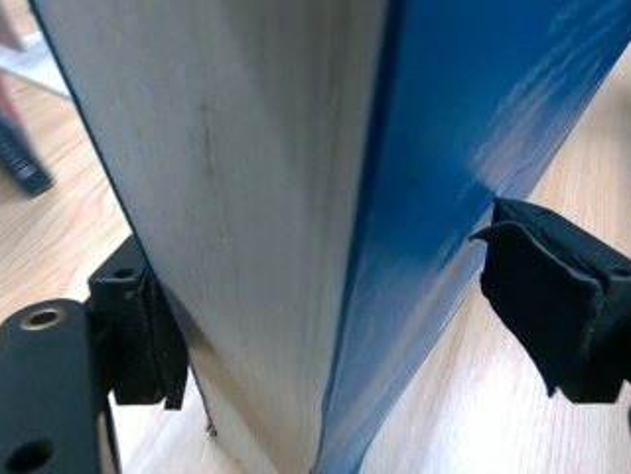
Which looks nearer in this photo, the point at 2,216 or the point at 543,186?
the point at 2,216

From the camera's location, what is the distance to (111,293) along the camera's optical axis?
2.95 inches

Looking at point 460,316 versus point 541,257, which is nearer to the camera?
point 541,257

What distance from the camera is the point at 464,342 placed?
0.604ft

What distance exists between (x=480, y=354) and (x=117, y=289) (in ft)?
0.507

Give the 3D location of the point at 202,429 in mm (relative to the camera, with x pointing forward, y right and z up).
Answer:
(158, -42, -71)

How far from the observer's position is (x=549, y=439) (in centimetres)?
15.9

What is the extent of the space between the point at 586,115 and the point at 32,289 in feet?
1.201

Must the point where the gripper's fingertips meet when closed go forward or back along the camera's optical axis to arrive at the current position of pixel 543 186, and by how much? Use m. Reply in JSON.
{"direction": "forward", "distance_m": 0.143}

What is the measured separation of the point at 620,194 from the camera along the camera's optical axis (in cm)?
25.3

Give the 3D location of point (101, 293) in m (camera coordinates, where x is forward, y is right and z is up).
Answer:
(0.075, -0.037, -0.010)

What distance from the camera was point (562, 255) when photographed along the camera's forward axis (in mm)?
75

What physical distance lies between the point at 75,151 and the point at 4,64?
135mm

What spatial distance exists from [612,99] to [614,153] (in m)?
0.075

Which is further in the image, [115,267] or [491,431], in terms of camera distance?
[491,431]

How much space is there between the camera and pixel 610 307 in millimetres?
67

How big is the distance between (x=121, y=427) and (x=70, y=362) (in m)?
0.116

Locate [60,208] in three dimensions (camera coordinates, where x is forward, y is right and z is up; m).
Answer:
(0.232, -0.138, 0.015)

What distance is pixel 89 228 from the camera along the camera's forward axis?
0.223 meters

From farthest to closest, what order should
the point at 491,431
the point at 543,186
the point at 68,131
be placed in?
the point at 68,131
the point at 543,186
the point at 491,431

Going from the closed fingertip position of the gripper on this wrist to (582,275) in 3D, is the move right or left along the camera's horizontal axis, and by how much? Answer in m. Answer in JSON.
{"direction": "right", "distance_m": 0.033}

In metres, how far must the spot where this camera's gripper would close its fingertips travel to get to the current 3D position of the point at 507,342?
0.112

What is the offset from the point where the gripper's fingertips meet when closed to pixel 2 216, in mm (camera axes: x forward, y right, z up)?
(115, -177, 13)

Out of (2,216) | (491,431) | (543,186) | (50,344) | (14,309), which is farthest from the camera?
(543,186)

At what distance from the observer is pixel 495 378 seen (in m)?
0.174

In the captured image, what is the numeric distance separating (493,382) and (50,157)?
10.68 inches

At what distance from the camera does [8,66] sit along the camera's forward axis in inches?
12.82
